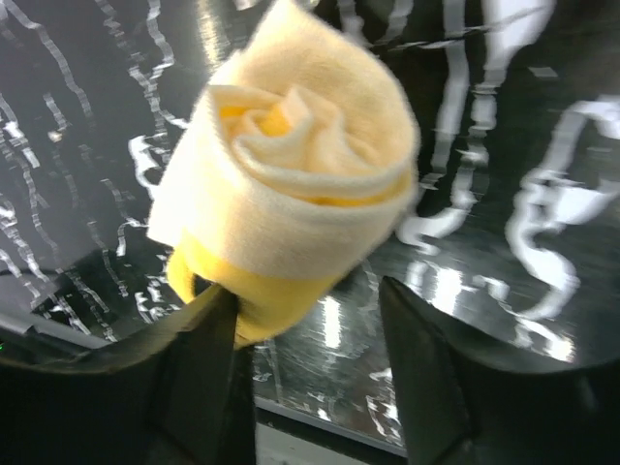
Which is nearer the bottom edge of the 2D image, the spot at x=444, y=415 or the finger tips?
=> the spot at x=444, y=415
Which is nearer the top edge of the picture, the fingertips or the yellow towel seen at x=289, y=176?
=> the yellow towel seen at x=289, y=176
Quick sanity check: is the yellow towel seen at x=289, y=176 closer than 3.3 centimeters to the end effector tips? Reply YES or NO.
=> NO
